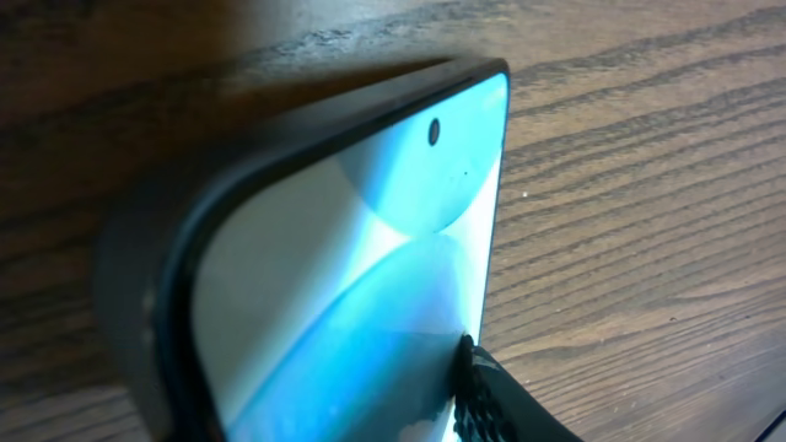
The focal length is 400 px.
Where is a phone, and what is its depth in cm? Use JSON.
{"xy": [307, 270], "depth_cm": 5.8}
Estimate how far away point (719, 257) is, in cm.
15.8
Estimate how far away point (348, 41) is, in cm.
6.8
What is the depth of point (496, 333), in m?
0.12
